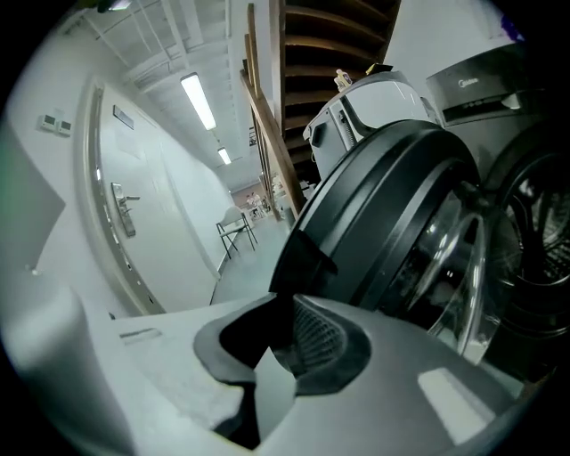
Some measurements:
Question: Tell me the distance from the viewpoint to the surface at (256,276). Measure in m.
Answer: 1.35 m.

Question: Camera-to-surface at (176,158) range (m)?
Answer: 1.47 m.

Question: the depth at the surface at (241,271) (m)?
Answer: 1.60 m.

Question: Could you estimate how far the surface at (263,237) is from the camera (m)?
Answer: 2.67 m.

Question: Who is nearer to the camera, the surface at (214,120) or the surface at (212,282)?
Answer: The surface at (212,282).

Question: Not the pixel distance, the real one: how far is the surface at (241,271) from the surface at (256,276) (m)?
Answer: 0.35 m.

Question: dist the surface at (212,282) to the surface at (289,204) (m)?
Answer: 1.26 m.

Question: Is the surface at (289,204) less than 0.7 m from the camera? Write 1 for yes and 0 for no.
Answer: 0

